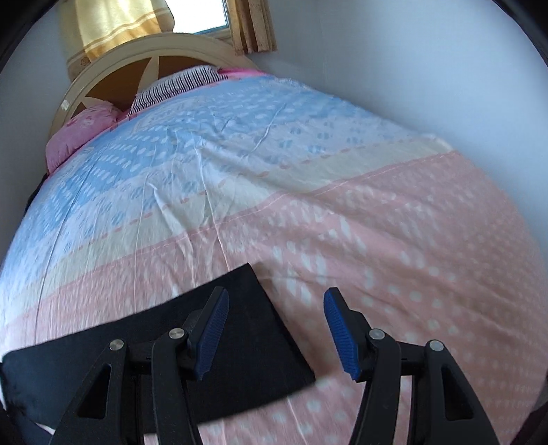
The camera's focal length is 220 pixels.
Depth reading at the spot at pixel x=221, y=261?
The distance from the camera to the spot at pixel x=221, y=261 comes out to 0.209 m.
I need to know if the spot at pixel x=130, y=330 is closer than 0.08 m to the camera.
nope
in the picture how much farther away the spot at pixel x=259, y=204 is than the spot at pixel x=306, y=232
The spot at pixel x=259, y=204 sits deeper in the scene than the spot at pixel x=306, y=232, by 0.044 m.
